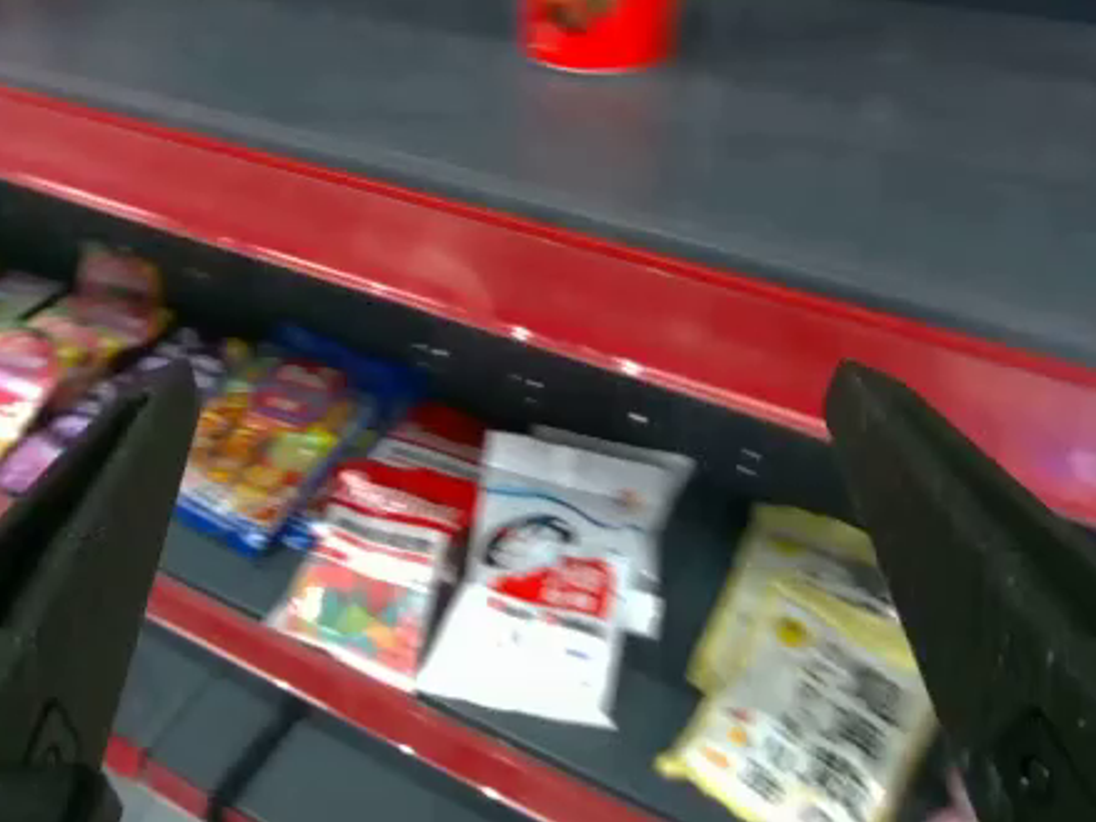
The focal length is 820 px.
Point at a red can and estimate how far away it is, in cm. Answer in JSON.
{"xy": [600, 8], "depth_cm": 34.6}
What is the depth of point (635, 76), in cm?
36.9
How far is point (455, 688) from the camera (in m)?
0.59
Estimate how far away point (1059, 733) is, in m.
0.08
